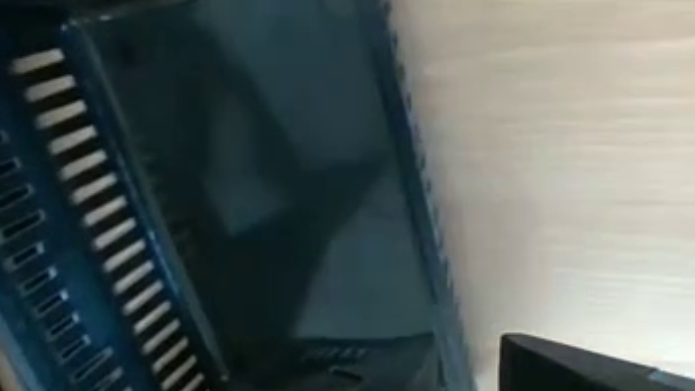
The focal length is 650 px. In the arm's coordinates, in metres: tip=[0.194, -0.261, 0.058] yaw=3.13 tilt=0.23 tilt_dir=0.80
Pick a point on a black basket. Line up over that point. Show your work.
Black basket: pixel (212, 188)
Spot straight below the gripper: (477, 193)
Error right in the image ≈ -0.079 m
Error up in the image ≈ -0.008 m
Image right, in the arm's axes = (cos(yaw), sin(yaw)) = (cos(3.13), sin(3.13)) = (-1.000, 0.012)
Image up, in the arm's axes = (-sin(yaw), cos(yaw)) = (-0.012, -1.000)
Move = error right · image right + error up · image up = -0.079 · (-1.000, 0.012) + (-0.008) · (-0.012, -1.000) = (0.079, 0.007) m
Goal = tip + move = (0.194, -0.261) + (0.079, 0.007) = (0.273, -0.254) m
Distance to move = √(0.079² + 0.007²) = 0.079 m
Already lined up (within 0.02 m)? 0.079 ≥ 0.02, so no
